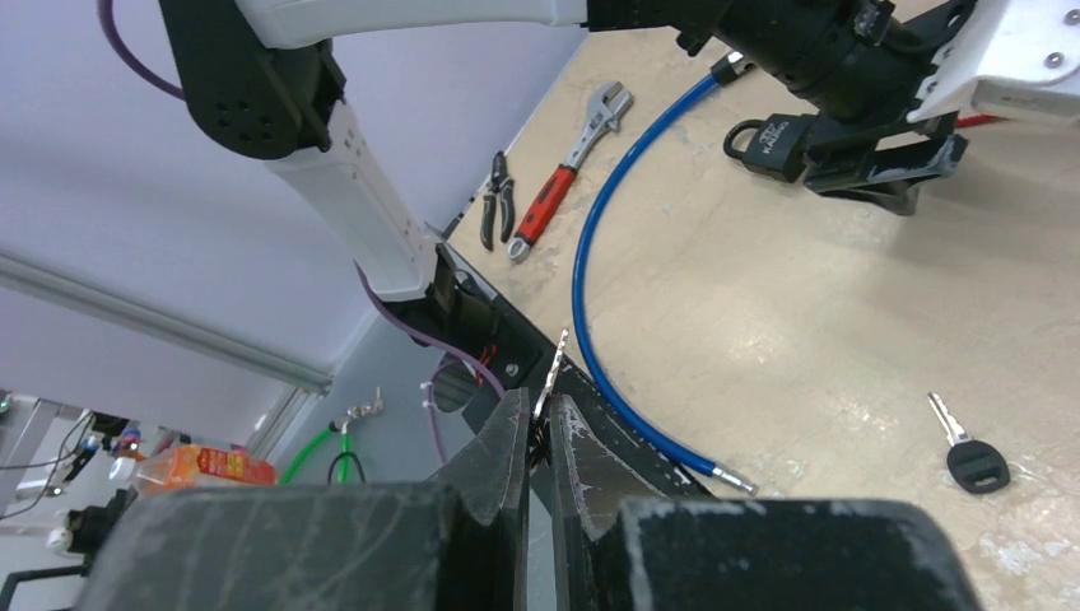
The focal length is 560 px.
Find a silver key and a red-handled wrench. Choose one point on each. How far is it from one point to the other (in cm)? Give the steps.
Silver key: at (958, 435), depth ≈ 32.5 cm
Red-handled wrench: at (609, 102), depth ≈ 68.9 cm
Difference across the image ≈ 37.6 cm
Depth difference = 68.9 - 32.5 = 36.4 cm
Distance = √(difference across the image² + depth difference²) = √(37.6² + 36.4²) = 52.3 cm
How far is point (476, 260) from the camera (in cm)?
74.8
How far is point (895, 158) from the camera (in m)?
0.312
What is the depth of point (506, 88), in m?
0.835
